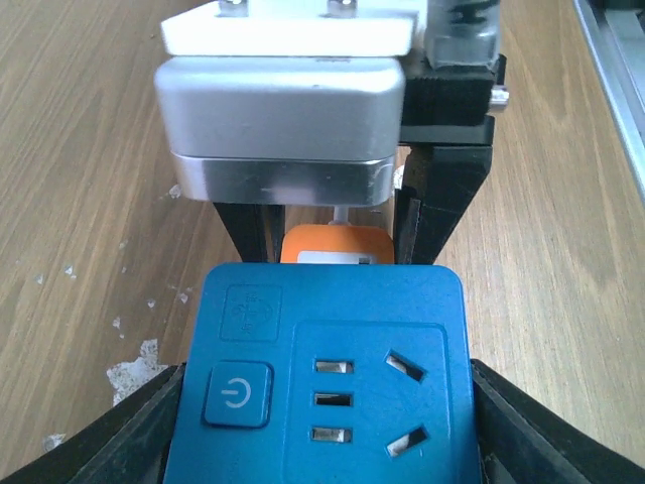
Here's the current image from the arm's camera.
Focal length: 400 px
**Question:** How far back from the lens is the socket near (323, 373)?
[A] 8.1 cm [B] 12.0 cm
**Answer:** [A]

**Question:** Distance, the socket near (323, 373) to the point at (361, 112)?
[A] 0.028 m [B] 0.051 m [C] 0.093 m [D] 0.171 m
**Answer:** [B]

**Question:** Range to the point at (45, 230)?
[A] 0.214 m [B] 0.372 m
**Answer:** [A]

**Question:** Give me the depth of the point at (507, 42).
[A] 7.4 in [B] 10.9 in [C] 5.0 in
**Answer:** [B]

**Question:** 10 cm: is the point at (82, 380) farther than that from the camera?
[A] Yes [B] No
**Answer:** [A]

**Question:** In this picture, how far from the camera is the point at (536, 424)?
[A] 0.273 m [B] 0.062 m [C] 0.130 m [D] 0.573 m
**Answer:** [B]

